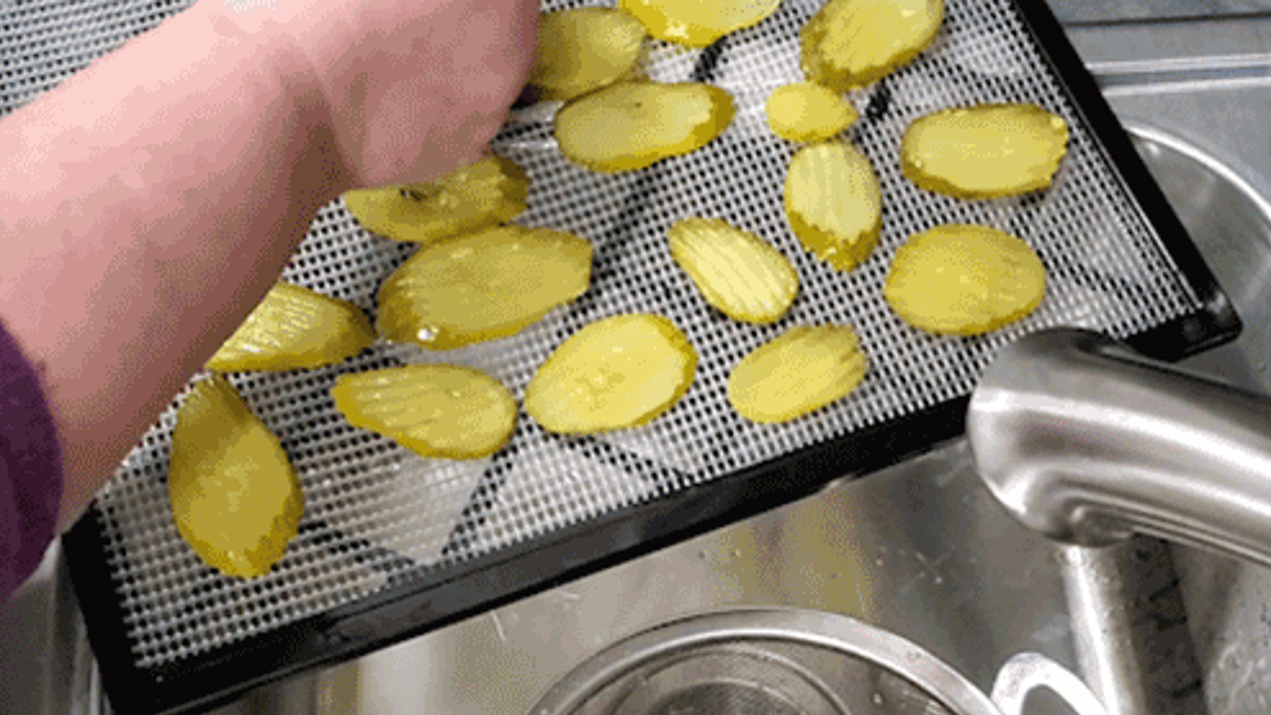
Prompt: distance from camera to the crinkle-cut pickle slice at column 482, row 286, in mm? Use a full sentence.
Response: From the lens, the crinkle-cut pickle slice at column 482, row 286 is about 606 millimeters away.

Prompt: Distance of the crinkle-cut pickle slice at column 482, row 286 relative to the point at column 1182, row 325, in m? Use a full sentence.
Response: The actual distance between the point at column 1182, row 325 and the crinkle-cut pickle slice at column 482, row 286 is close to 0.243 meters.

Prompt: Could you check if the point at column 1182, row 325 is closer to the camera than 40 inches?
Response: Yes.

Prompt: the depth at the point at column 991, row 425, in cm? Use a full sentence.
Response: The point at column 991, row 425 sits 46.7 centimeters from the camera.

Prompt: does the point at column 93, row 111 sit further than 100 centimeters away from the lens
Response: No.

